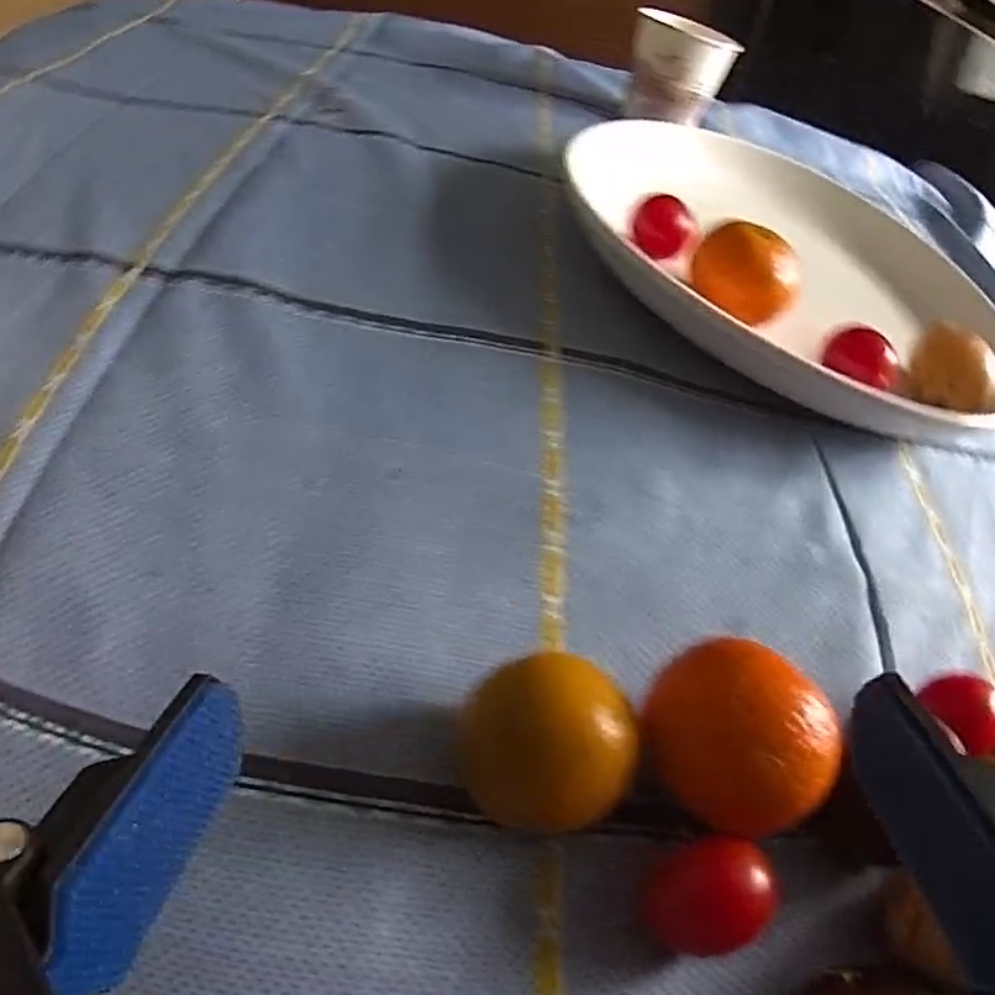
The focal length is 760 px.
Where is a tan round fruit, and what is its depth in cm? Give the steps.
Location: (543, 732)
Edge pixels: (459, 752), (637, 732)
Apparent span = sqrt((637 - 459)**2 + (752 - 732)**2) = 179 px
Physical span ~ 3.5 cm
Depth = focal length * physical span / apparent span = 760 * 3.5 / 179 = 14.9 cm
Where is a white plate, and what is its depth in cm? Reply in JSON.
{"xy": [865, 270], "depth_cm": 41.7}
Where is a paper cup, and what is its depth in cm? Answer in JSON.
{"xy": [680, 58], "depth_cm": 45.6}
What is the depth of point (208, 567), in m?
0.175
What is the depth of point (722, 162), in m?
0.422
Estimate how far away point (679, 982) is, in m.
0.133
